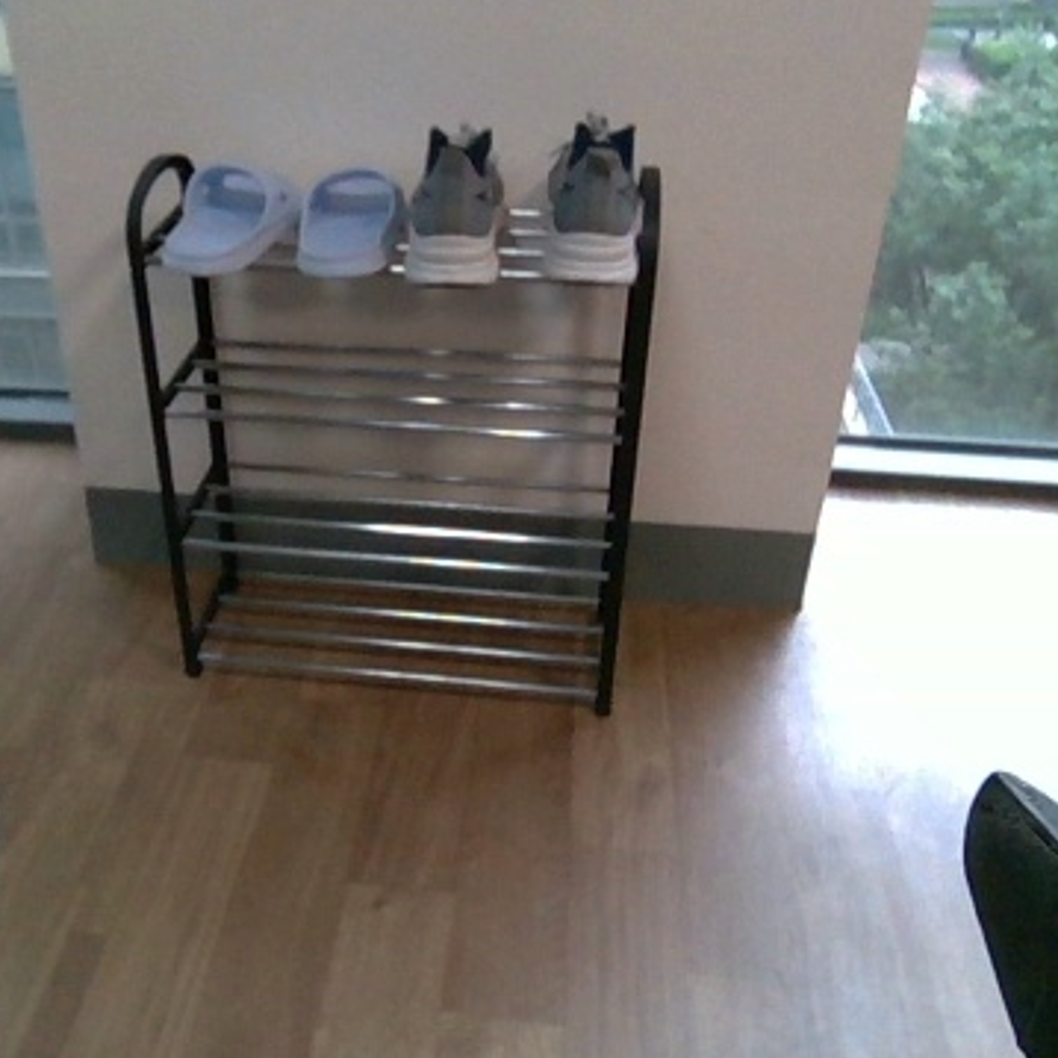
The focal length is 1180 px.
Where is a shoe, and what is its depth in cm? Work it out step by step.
Pixel: (461, 193)
Endpoints: (414, 202), (502, 208)
Apparent span = √((502 − 414)² + (208 − 202)²) = 88 px
Real span ≈ 7.8 cm
Distance from the camera = focal length × real span ÷ apparent span = 1180 × 7.8 ÷ 88 = 104.6 cm
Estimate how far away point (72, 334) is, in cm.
134.7
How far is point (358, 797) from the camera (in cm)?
119.0
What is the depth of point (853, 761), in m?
1.215
